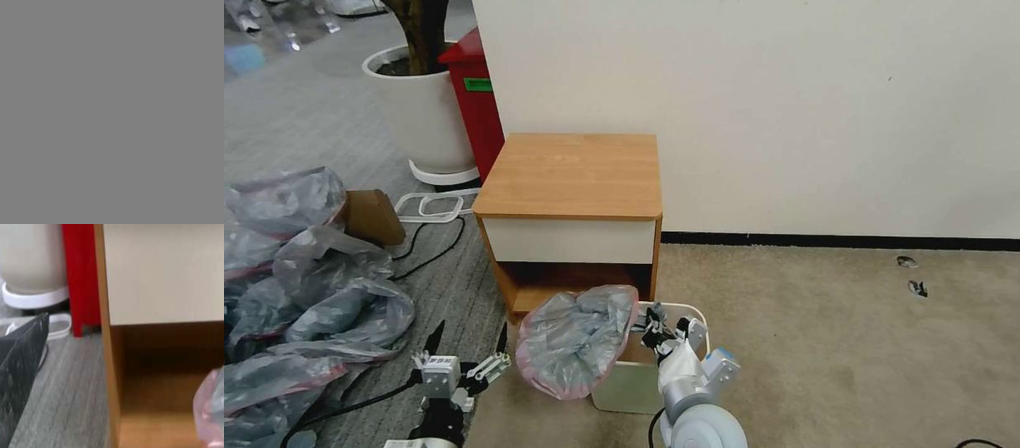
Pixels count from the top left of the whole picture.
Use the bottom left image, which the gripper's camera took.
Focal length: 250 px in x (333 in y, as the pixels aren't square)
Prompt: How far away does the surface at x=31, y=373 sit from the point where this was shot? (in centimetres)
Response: 10.8

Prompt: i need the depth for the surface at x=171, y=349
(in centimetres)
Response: 71.2

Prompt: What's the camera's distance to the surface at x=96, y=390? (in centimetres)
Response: 72.7

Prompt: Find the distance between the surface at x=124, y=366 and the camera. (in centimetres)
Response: 64.1

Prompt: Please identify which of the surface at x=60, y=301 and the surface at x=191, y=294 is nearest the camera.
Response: surface at x=191, y=294

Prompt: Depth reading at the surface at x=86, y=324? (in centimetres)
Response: 95.8

